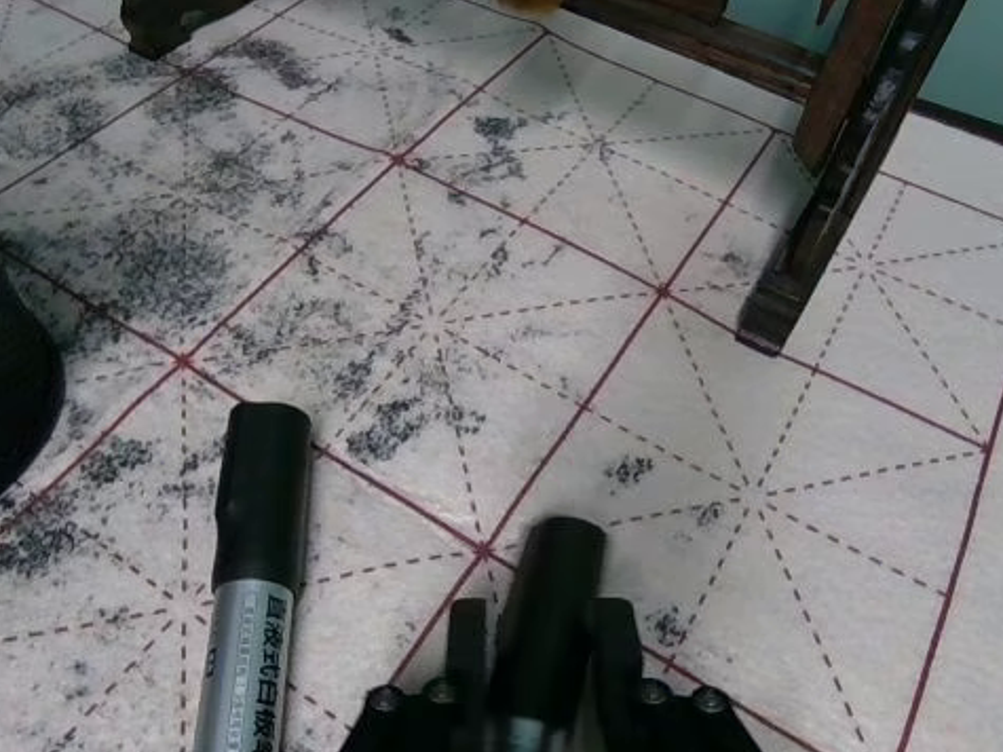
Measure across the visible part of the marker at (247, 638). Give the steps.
True size ≈ 1.6 cm
Opposite edges: (210, 634), (290, 643)
Size in pixels = √((290 - 210)² + (643 - 634)²) = 81 px
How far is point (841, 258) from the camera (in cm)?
26.3
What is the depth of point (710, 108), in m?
0.307
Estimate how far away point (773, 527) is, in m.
0.204
